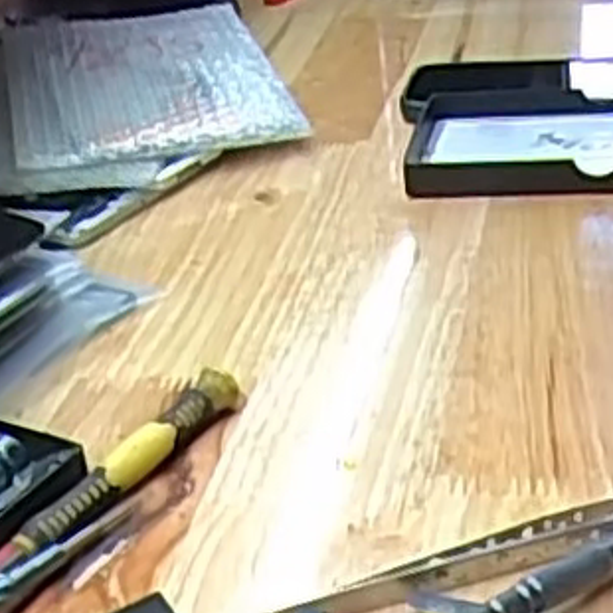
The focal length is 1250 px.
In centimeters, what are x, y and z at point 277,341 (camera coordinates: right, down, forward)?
(-1.1, 1.3, 47.3)

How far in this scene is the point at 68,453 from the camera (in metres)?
0.39

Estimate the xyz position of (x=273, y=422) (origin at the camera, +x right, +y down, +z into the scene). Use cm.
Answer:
(-1.1, 3.9, 42.0)

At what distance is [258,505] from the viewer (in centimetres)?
38.1

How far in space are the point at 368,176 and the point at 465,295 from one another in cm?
13.5

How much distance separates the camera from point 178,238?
0.58 metres

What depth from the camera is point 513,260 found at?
0.51m

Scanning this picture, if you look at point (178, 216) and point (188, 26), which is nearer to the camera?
point (178, 216)

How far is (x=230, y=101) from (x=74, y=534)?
34.9cm

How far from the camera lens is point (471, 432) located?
15.75 inches

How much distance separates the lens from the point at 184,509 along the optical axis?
384 mm

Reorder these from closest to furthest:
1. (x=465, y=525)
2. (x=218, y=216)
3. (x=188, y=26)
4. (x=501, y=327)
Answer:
(x=465, y=525) → (x=501, y=327) → (x=218, y=216) → (x=188, y=26)

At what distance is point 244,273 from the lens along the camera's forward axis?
0.52 meters

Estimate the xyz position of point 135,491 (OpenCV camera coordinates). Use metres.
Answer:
(-0.053, 0.058, 0.391)

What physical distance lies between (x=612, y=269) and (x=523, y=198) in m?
0.09

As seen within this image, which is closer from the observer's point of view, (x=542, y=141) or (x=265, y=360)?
(x=265, y=360)

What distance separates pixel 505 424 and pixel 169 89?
1.145ft

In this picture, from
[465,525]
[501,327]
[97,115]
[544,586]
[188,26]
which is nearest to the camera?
[544,586]

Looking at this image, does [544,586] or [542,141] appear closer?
[544,586]

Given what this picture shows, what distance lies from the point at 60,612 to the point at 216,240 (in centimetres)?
24.7

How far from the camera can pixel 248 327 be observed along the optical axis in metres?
0.49

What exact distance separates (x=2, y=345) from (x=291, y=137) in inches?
9.33

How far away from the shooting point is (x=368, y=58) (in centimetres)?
80.0
